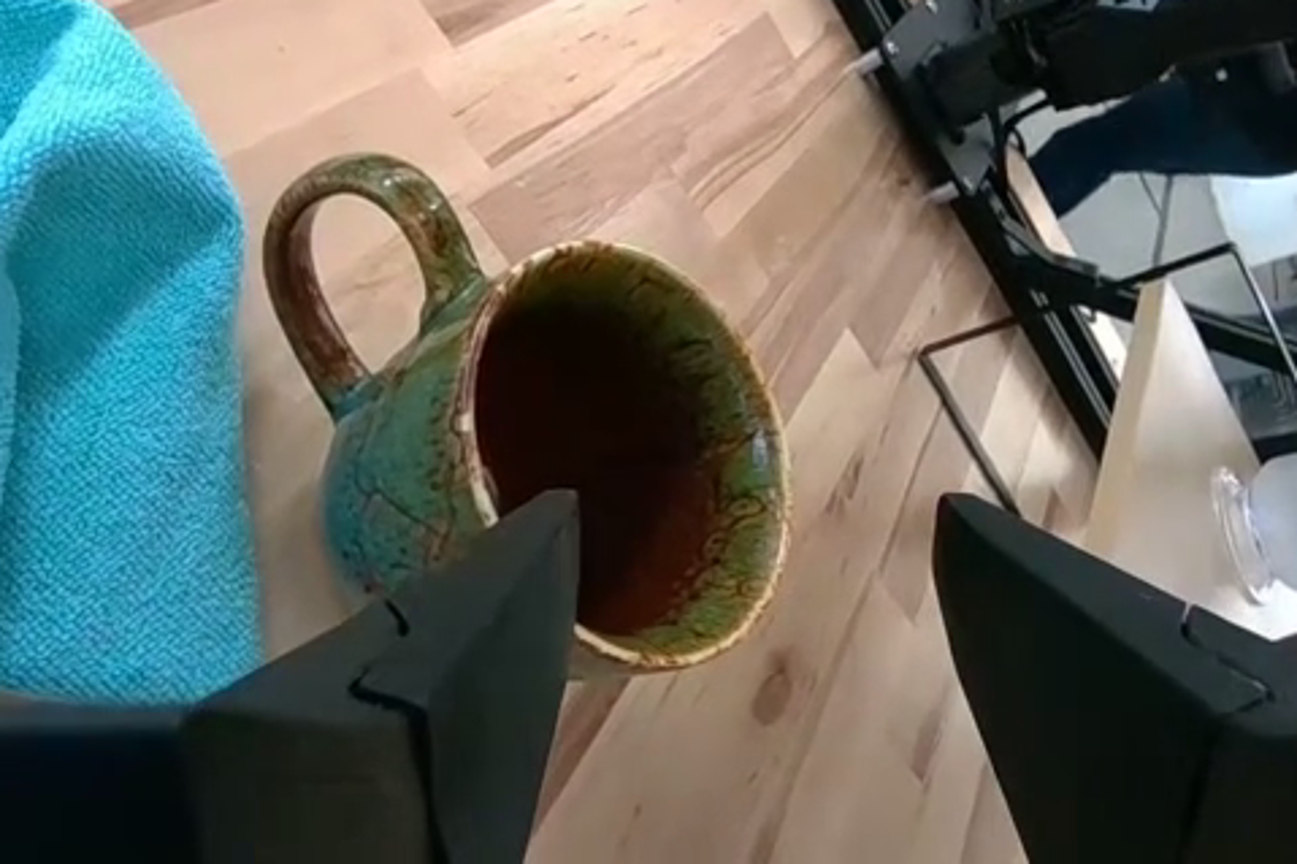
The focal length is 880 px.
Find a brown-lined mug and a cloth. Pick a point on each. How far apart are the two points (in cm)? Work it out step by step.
Brown-lined mug: at (569, 380), depth ≈ 25.9 cm
Cloth: at (41, 562), depth ≈ 19.5 cm
Difference across the image ≈ 11.7 cm
Depth difference = 25.9 - 19.5 = 6.4 cm
Total distance = √(difference across the image² + depth difference²) = √(11.7² + 6.4²) = 13.3 cm
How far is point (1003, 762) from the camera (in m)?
0.09
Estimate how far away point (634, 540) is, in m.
0.26
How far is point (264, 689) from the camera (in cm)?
6.1
